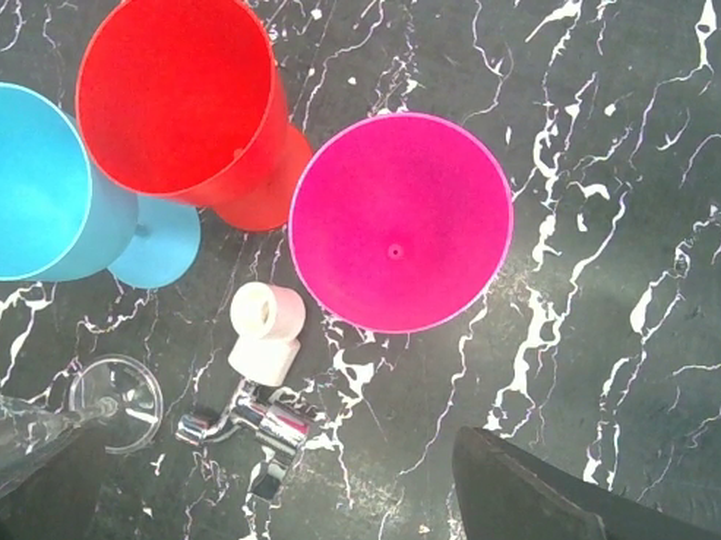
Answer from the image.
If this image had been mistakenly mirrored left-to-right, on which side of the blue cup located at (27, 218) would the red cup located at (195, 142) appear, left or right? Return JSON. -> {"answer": "left"}
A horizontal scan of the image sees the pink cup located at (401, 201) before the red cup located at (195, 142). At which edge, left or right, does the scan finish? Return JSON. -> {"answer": "left"}
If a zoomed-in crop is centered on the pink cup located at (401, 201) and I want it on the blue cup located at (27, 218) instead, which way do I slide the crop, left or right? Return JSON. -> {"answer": "left"}
